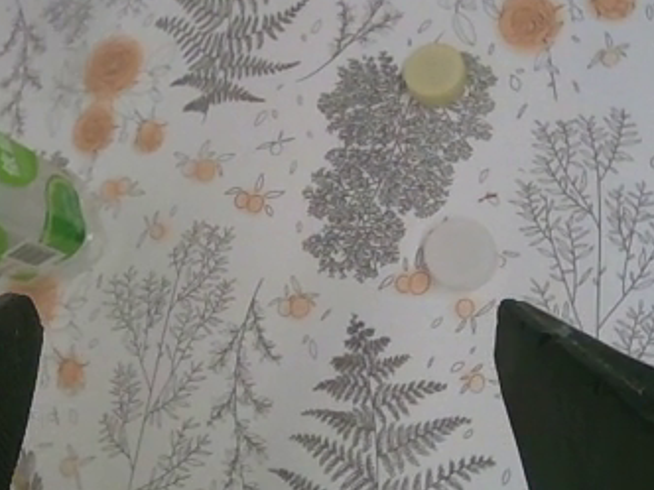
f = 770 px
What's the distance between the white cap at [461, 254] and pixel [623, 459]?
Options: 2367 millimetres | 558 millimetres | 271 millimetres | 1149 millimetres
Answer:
271 millimetres
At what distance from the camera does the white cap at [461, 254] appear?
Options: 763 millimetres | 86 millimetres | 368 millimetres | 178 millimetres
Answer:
368 millimetres
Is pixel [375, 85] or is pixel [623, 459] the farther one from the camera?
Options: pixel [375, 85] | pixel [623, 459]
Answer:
pixel [375, 85]
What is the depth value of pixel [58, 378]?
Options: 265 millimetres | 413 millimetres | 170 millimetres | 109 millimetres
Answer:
413 millimetres
